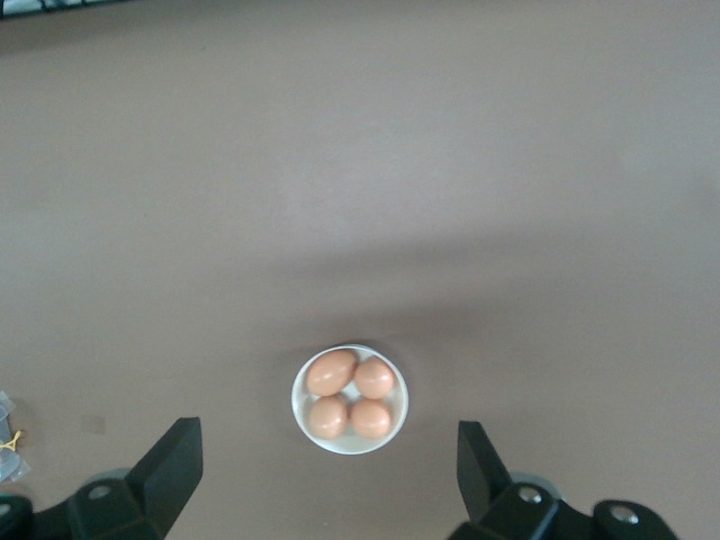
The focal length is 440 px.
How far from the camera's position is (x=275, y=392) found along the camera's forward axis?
0.500 metres

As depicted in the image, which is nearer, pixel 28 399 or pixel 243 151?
pixel 243 151

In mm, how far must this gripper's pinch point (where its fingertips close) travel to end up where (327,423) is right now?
305

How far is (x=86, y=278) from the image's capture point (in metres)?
0.493

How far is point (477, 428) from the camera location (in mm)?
139

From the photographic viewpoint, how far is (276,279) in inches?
18.97

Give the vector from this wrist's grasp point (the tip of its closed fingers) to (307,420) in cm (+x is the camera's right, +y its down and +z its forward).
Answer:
(-4.8, 9.8, 29.9)

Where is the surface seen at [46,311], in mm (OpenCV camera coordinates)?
(-367, 46, 501)

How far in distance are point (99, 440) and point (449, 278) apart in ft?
1.503

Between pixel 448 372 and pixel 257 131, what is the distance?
0.336m

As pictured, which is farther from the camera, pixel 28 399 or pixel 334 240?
pixel 28 399

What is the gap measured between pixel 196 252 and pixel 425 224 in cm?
25.4

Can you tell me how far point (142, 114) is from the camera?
1.520ft

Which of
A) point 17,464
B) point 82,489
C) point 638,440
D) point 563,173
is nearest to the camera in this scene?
point 82,489

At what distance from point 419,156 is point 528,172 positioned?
11.5cm

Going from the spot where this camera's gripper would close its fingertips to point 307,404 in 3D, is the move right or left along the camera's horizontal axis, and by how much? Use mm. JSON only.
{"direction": "left", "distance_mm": 49}

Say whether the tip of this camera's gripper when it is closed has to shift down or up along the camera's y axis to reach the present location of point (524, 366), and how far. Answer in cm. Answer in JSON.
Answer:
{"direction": "down", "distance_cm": 4.5}

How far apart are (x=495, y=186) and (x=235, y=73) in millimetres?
297

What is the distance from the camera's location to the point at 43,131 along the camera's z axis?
471mm

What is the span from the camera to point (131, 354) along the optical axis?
0.503 metres

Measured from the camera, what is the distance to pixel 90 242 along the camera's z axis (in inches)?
19.15

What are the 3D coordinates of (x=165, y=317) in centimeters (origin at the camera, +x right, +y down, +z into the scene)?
(-22.5, 5.3, 49.4)

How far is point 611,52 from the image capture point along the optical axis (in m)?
0.433

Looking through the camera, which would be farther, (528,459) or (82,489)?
(528,459)

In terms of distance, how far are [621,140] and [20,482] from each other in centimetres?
79.7

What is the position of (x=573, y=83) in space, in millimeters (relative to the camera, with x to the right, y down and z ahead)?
(214, -191, 439)

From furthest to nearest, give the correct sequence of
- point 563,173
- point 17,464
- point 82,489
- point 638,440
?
point 17,464
point 638,440
point 563,173
point 82,489
